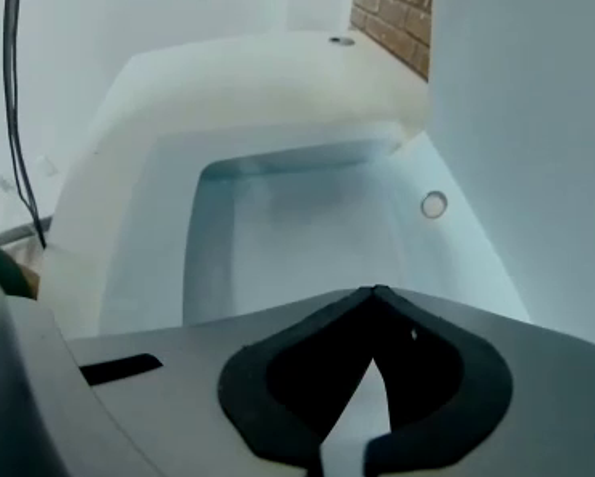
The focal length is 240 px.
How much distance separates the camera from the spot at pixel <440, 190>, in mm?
approx. 203 mm
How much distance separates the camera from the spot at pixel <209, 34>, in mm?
approx. 549 mm
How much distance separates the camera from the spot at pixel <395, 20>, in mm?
approx. 355 mm
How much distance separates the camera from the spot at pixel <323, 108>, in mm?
approx. 307 mm
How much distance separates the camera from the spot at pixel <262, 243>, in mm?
approx. 225 mm
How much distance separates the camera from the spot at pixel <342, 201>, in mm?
approx. 236 mm
